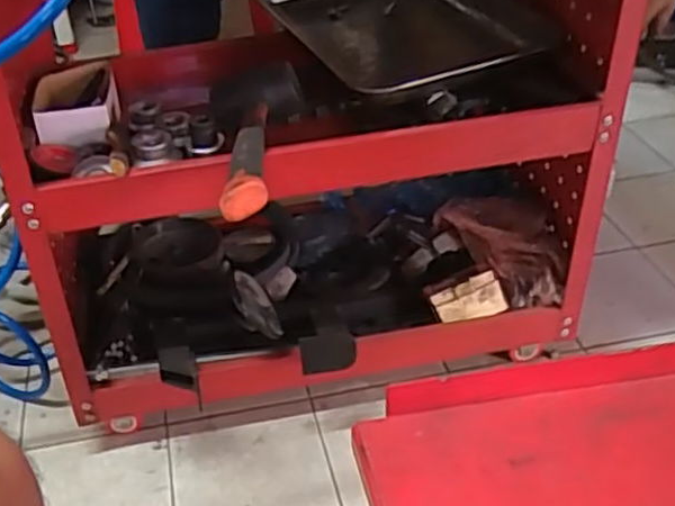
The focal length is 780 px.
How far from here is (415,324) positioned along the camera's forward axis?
1.031 m

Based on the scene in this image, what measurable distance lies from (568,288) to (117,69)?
2.312 feet

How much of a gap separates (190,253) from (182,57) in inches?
11.43

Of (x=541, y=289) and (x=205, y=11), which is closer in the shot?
(x=541, y=289)

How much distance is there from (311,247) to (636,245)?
1.790 ft

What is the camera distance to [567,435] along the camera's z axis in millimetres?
614

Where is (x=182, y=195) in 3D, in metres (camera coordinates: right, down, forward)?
(-0.163, -0.061, 0.802)

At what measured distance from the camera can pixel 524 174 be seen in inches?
43.98

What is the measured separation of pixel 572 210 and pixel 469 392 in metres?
0.461

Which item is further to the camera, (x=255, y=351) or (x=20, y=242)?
(x=255, y=351)

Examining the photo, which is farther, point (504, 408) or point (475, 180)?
point (475, 180)

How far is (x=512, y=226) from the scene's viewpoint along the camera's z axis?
1.044m

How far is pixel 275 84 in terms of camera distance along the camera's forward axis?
0.934 meters

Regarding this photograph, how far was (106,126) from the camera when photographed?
2.908 ft

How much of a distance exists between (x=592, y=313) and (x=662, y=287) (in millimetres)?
137

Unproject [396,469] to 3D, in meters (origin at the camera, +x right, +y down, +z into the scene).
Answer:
(0.044, 0.164, 0.599)

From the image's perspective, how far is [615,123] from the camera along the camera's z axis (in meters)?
0.885

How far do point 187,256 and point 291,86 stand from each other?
1.120 ft

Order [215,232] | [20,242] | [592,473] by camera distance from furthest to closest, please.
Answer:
[215,232]
[20,242]
[592,473]

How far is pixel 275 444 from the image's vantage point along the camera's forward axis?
1.009 meters

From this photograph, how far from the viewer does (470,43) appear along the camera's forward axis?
108.7 centimetres

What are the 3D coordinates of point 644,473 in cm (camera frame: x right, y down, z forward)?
(21.6, 15.6, 57.6)

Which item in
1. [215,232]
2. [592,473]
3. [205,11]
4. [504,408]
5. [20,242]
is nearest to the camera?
[592,473]
